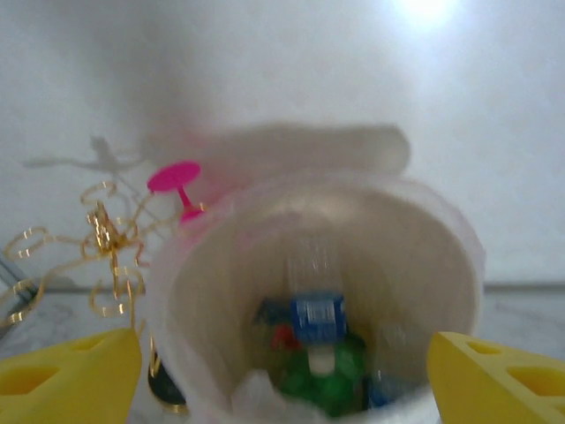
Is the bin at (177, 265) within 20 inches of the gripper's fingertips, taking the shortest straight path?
Yes
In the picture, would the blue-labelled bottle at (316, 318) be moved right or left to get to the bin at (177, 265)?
Left
